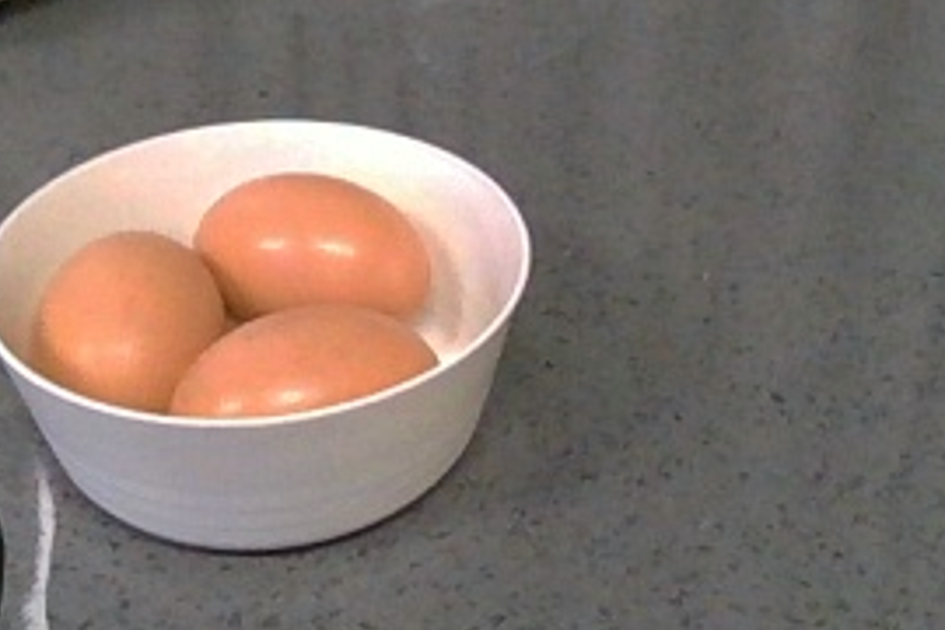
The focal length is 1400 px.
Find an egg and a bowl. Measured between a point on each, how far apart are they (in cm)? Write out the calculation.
Egg: pixel (327, 351), depth ≈ 27.4 cm
Bowl: pixel (288, 481), depth ≈ 26.5 cm
Gap in the image plane ≈ 2.5 cm
Depth gap = 27.4 - 26.5 = 0.9 cm
Distance = sqrt(gap in the image plane^2 + depth gap^2) = sqrt(2.5^2 + 0.9^2) = 2.7 cm
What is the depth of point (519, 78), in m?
0.484
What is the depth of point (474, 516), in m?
0.297
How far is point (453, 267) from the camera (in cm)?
32.8
